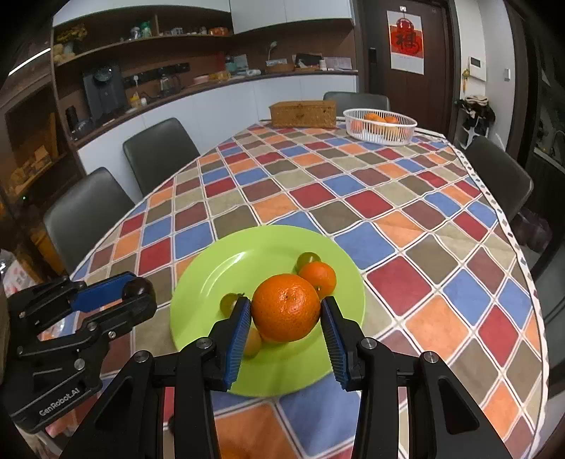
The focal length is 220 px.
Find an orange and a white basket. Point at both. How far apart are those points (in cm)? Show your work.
Orange: at (285, 303), depth ≈ 10.9 cm
White basket: at (362, 129), depth ≈ 60.4 cm
Difference in the image plane ≈ 46.7 cm
Depth difference = 60.4 - 10.9 = 49.5 cm
Total distance = √(difference in the image plane² + depth difference²) = √(46.7² + 49.5²) = 68.1 cm
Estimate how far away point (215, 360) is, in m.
0.070
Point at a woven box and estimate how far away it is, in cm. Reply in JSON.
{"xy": [295, 113], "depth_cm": 73.2}
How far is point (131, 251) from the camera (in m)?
0.340
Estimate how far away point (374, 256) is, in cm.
27.5
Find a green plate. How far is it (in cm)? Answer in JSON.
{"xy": [236, 263], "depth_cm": 28.3}
